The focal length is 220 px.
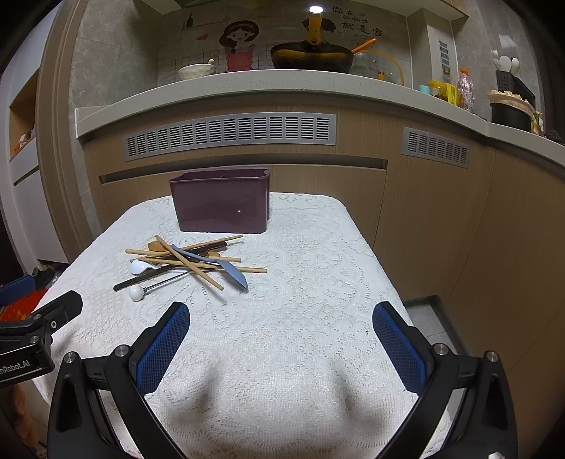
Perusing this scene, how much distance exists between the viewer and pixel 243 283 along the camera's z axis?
0.842ft

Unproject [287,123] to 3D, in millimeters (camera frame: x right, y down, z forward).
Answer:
(15, -277, 467)

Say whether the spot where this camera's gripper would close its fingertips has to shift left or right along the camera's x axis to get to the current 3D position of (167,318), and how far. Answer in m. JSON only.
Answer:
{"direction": "left", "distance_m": 0.055}

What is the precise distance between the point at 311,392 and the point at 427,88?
102.0 cm

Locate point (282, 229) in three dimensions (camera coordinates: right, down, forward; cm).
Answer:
(0.2, -1.8, 40.7)

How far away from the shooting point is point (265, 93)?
42.8 cm

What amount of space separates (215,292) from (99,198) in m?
0.642

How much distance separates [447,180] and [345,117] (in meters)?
0.389

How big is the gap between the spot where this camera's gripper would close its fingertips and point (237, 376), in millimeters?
105

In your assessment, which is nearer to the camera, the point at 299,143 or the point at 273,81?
the point at 273,81

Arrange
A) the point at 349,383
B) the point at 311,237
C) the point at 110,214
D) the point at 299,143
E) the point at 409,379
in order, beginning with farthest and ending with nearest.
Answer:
the point at 110,214 → the point at 299,143 → the point at 311,237 → the point at 349,383 → the point at 409,379

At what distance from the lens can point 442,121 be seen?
1.420 feet

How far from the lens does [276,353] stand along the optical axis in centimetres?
19.2

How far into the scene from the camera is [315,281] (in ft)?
0.938

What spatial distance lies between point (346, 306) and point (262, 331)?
0.336 ft

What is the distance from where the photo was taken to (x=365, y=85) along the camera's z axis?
39.0cm

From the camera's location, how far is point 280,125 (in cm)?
46.9

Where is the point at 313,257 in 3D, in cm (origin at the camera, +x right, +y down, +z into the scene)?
(4.8, 2.8, 33.2)

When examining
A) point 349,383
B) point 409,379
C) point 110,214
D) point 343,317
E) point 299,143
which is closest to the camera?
point 409,379

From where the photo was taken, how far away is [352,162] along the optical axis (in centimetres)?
52.0

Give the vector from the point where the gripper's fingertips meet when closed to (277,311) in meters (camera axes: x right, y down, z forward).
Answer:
(-0.006, 0.046, 0.109)

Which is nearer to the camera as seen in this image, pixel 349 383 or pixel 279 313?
pixel 349 383

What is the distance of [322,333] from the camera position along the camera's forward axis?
20.9 cm

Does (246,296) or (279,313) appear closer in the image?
(279,313)

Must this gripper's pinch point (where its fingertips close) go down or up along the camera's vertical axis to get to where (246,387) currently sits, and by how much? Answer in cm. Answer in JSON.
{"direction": "down", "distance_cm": 9.4}

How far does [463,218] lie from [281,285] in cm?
73.9
